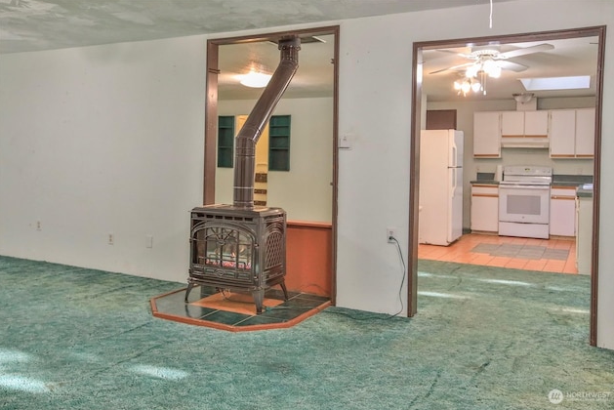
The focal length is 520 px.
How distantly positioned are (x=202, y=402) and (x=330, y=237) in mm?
2183

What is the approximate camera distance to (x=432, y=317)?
377 centimetres

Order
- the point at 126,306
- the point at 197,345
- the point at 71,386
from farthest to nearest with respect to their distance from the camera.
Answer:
the point at 126,306
the point at 197,345
the point at 71,386

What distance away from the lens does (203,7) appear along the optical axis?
12.0 ft

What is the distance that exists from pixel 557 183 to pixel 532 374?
20.2 ft

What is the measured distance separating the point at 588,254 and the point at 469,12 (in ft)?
10.2

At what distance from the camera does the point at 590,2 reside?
3.18 meters

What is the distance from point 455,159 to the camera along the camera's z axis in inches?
292

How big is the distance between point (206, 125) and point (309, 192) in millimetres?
4648

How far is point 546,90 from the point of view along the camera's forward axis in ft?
24.8

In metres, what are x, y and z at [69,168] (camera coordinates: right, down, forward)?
(-2.40, -0.37, 5.31)

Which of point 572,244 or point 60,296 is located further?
point 572,244

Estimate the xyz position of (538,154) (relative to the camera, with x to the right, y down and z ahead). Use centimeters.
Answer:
(373, -81, 846)

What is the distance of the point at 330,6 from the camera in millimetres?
3579

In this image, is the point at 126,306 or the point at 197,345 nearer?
the point at 197,345

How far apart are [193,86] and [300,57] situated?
1.38m

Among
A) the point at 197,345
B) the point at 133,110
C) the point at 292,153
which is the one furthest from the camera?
the point at 292,153

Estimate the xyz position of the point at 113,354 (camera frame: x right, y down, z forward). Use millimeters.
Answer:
(-1066, 826, 2895)

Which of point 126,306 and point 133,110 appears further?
point 133,110

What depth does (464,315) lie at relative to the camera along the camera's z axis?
3.82 metres

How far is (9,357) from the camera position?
281 cm

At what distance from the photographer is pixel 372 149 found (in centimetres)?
387

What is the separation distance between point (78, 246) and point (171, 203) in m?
1.29
